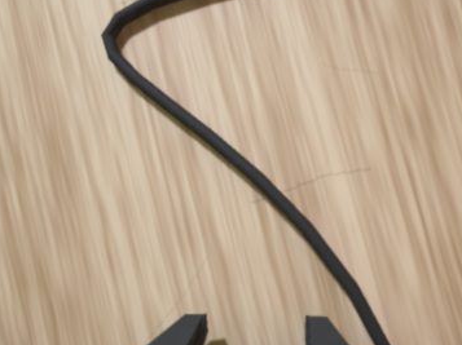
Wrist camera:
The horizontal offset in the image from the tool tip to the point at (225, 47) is 1.2 centimeters to the left.
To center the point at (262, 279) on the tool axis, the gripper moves 0.1 centimeters to the right and 1.0 centimeters up.
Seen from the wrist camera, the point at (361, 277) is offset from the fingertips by 3.3 centimeters to the right.
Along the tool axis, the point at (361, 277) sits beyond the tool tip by 0.6 centimeters.
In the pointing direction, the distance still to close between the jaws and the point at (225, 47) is 4.6 centimeters.
